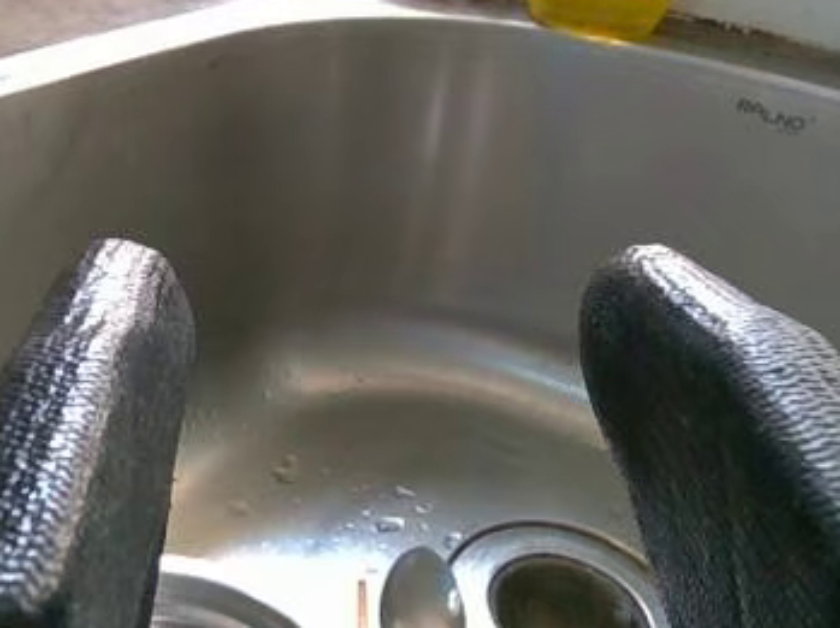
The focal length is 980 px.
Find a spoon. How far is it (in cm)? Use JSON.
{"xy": [422, 600], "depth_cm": 41.9}
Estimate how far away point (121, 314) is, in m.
0.081
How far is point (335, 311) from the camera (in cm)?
52.4
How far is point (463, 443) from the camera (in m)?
0.504
